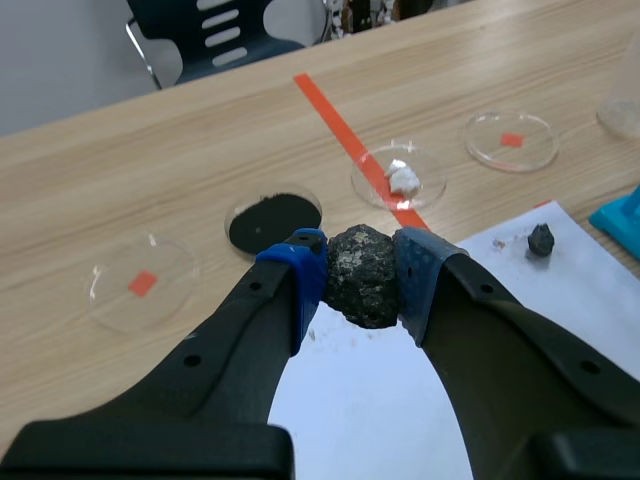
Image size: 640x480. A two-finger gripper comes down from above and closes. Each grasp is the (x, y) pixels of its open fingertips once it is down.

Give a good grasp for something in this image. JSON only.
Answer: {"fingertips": [[388, 158], [413, 204]]}

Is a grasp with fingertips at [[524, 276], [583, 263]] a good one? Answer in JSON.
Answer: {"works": false, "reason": "misses"}

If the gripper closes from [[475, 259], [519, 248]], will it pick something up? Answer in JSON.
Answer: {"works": false, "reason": "misses"}

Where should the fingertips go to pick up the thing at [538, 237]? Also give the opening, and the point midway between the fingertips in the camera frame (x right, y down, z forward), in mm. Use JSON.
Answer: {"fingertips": [[513, 247], [560, 243]], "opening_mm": 39, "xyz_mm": [176, -2, 322]}

